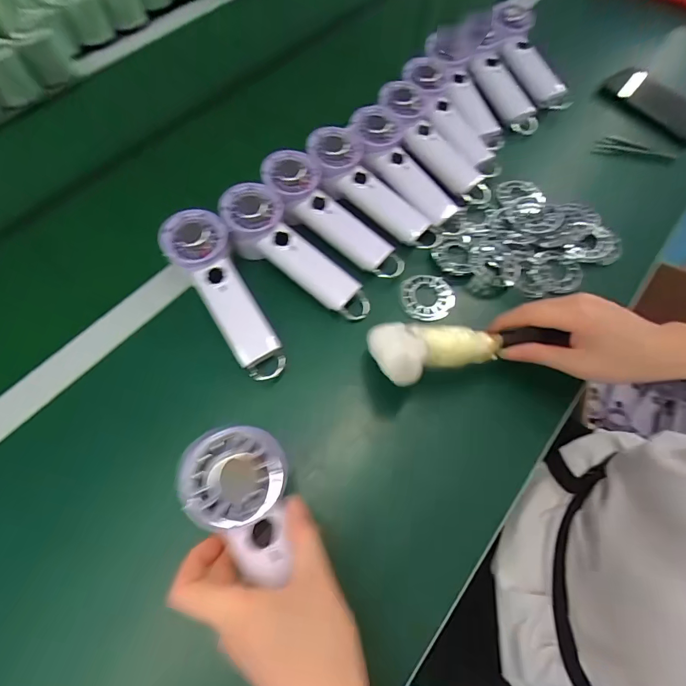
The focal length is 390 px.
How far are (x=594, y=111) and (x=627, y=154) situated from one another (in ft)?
0.28

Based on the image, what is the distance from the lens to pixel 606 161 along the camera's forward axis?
575 millimetres

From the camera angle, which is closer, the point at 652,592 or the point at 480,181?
the point at 652,592

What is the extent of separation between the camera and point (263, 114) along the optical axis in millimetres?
1087

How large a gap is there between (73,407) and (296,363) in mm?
234

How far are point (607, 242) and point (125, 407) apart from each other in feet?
1.94

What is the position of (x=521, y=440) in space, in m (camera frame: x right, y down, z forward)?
(0.184, 0.099, 0.416)

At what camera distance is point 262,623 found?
0.768 ft

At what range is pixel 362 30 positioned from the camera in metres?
0.66

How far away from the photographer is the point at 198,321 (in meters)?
0.42

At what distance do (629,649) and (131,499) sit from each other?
453 mm

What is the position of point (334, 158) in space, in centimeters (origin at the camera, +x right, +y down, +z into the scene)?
(-1.1, -22.3, 46.1)

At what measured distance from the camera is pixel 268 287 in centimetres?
45.1

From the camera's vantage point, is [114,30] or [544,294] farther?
[114,30]

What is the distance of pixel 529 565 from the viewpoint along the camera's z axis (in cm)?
44.0

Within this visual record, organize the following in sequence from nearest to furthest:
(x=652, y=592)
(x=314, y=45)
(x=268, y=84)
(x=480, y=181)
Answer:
(x=652, y=592)
(x=480, y=181)
(x=314, y=45)
(x=268, y=84)

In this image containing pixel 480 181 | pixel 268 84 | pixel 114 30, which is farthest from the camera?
pixel 268 84

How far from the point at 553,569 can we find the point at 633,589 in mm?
169

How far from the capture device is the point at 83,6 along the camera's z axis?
0.58 metres

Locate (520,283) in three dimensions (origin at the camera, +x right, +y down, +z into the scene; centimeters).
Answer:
(20.0, -6.8, 44.6)

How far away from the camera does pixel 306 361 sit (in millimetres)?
440

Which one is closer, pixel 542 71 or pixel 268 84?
pixel 542 71

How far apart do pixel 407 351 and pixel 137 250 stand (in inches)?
19.83
